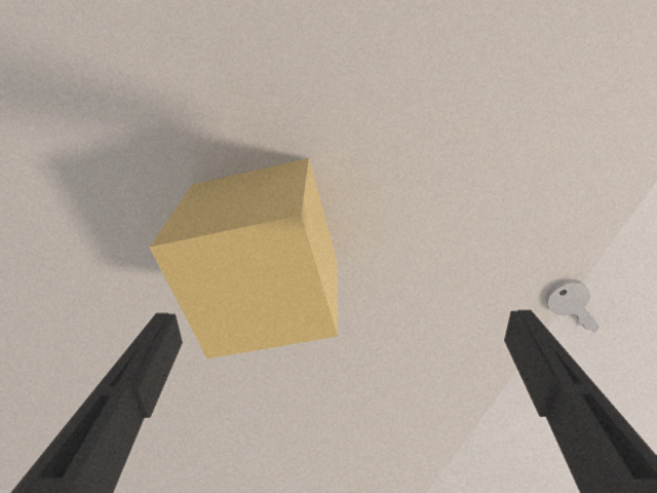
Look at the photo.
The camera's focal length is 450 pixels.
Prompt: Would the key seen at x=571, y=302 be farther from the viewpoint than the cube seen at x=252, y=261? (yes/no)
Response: Yes

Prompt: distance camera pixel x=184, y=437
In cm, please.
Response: Maybe 32.0cm.

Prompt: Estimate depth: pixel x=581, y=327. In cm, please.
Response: About 26.5cm from the camera.

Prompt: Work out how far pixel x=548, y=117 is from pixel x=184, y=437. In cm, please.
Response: Straight line: 30.3cm.

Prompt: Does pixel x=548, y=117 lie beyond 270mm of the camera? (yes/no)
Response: No

